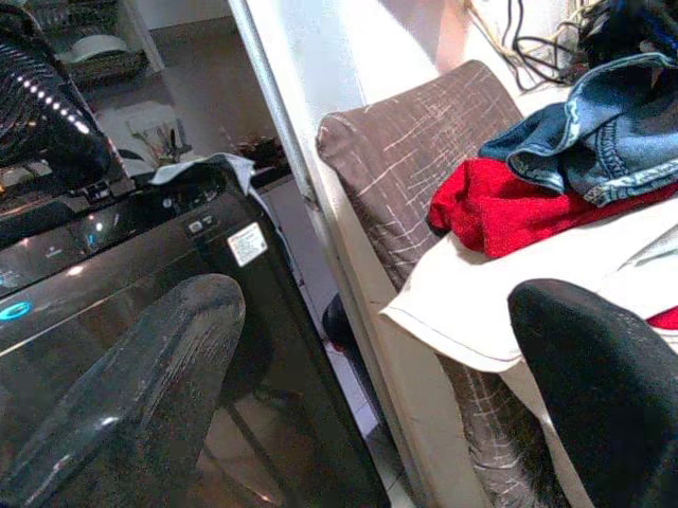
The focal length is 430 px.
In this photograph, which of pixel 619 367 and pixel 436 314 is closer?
pixel 619 367

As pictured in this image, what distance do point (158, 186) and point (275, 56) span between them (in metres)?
0.328

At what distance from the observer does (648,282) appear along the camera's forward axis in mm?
289

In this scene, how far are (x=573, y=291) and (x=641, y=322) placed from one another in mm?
15

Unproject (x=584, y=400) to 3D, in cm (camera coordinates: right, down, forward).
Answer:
(4.4, 2.7, 7.8)

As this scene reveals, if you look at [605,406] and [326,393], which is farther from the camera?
[326,393]

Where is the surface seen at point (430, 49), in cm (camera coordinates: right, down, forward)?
(13.5, -31.5, 66.4)

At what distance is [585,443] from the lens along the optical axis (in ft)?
0.255

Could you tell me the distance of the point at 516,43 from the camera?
2.644 feet

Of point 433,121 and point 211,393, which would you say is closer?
point 211,393

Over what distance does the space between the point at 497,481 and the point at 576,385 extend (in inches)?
21.60

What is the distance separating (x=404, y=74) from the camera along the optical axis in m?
0.612

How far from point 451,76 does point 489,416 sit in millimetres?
470

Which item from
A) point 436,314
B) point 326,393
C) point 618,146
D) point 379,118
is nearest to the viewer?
point 618,146

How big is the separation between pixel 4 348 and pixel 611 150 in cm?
57.2

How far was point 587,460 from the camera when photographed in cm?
7.7

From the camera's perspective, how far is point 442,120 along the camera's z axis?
563mm

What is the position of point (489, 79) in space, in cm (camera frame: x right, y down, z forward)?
(22.8, -26.8, 66.6)

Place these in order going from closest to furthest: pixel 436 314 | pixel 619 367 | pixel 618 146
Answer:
pixel 619 367 → pixel 618 146 → pixel 436 314

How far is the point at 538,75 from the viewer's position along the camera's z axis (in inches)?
33.67

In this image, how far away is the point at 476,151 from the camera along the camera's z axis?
56.8 centimetres

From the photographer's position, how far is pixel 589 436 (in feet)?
0.250

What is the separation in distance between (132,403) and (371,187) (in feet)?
1.398
